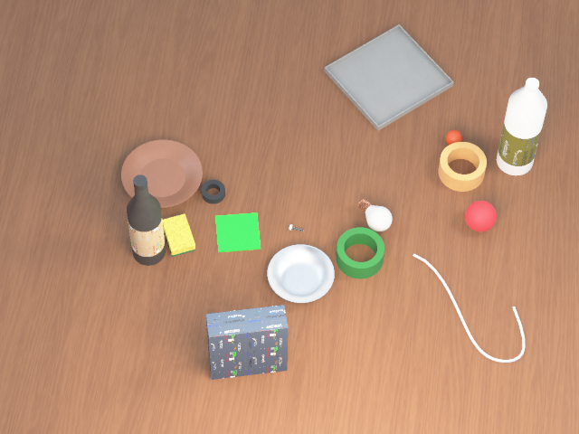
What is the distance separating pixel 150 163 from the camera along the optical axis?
3.869 m

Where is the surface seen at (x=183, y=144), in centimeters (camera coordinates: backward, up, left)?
(-387.5, 17.4, 25.3)

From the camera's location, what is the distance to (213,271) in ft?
12.204

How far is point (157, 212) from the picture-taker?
3.575 m

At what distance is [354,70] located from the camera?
4020mm

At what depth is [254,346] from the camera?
3468 mm

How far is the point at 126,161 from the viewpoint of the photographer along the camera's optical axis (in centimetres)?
384.8

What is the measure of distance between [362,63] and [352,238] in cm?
52.5

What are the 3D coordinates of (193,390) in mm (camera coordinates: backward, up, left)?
(-3563, -380, 211)

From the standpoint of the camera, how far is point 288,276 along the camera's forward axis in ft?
12.175

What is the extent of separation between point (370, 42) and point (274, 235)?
0.602 m

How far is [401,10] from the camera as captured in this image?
4.124 metres

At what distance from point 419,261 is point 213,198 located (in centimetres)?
50.1

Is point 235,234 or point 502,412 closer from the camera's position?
point 502,412

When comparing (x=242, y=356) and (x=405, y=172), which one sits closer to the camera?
(x=242, y=356)

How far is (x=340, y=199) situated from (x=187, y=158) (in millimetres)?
377

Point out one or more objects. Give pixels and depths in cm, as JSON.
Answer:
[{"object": "bulb", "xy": [376, 215], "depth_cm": 373.6}]
